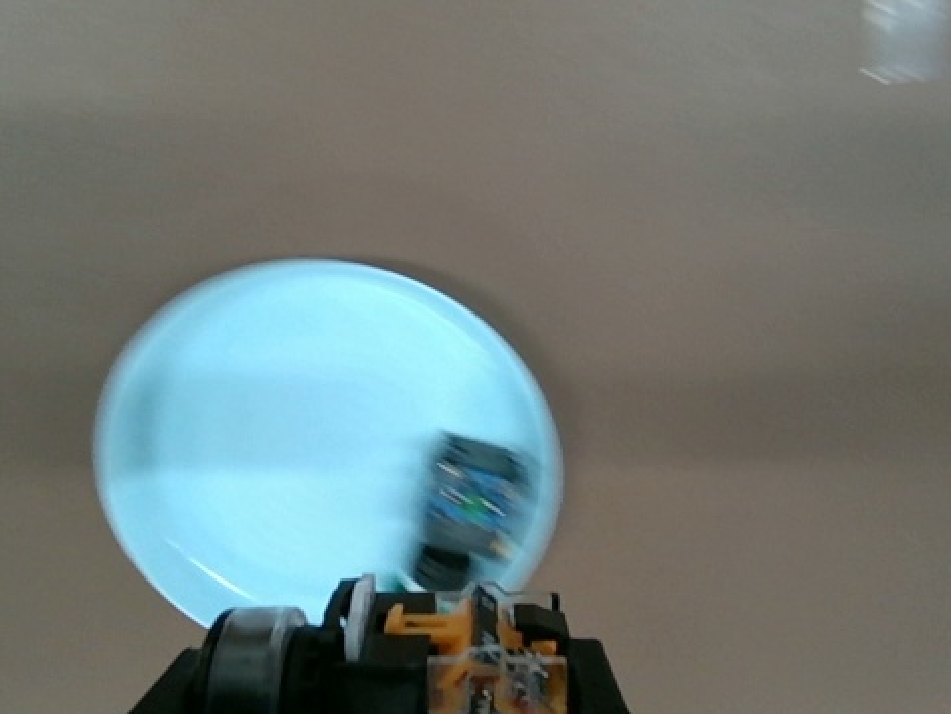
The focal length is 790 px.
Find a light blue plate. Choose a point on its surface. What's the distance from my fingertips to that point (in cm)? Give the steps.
Where the fingertips would meet: at (392, 673), depth ~ 16.4 cm
Light blue plate: at (276, 413), depth ~ 32.7 cm
Ahead = object depth - fingertip depth = 32.7 - 16.4 = 16.3 cm
Right of the fingertips ~ -5.8 cm
Down from the fingertips ~ -4.7 cm
Total distance = sqrt(ahead**2 + right**2 + down**2) = sqrt(16.3**2 + (-5.8)**2 + (-4.7)**2) = 17.9 cm
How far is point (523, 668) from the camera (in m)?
0.132
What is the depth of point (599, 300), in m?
0.315
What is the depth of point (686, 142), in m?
0.293
